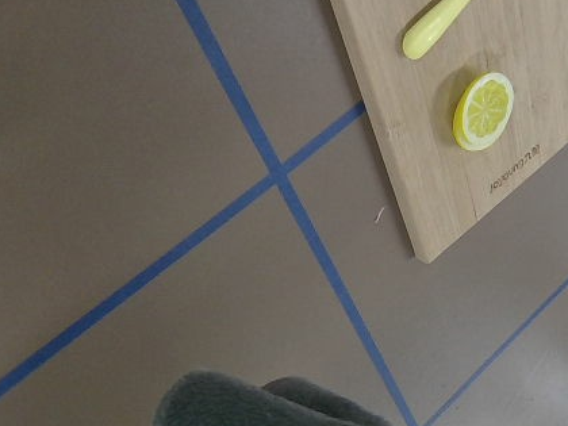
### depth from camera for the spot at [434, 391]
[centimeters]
The depth is 66.1 cm.

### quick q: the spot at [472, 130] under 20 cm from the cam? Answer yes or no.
no

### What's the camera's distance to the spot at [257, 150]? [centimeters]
The spot at [257, 150] sits about 41.7 cm away.

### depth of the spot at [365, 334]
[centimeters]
Approximately 55.8 cm.

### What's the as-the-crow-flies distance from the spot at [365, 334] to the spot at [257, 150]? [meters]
Looks like 0.224 m.

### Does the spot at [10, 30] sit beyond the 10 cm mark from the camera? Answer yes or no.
yes

